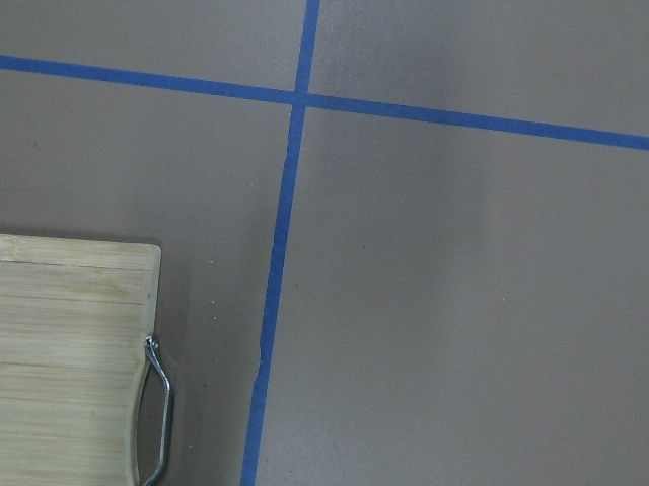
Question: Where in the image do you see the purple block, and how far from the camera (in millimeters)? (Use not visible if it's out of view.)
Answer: not visible

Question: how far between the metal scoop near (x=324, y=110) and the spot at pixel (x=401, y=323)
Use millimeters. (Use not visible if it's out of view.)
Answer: not visible

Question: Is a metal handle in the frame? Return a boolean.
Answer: True

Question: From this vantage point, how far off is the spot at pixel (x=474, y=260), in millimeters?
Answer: 349 millimetres or so.

